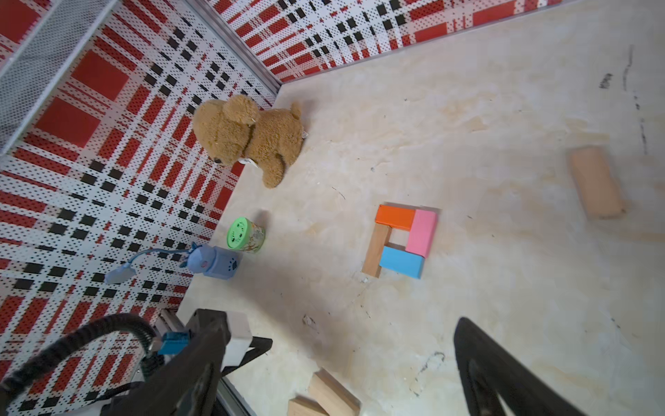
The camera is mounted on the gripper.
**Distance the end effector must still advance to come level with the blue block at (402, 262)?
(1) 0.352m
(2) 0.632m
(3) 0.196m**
(3) 0.196m

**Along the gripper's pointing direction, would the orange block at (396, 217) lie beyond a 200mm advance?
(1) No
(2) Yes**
(2) Yes

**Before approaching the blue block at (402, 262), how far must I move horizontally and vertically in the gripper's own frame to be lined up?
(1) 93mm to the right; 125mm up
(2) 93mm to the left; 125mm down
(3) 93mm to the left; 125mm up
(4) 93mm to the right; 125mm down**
(4) 93mm to the right; 125mm down

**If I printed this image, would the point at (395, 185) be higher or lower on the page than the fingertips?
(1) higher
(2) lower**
(1) higher

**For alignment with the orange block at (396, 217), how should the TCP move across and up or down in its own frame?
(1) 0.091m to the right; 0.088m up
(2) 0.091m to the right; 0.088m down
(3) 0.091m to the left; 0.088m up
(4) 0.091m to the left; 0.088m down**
(2) 0.091m to the right; 0.088m down

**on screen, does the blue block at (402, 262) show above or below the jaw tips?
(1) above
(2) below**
(1) above

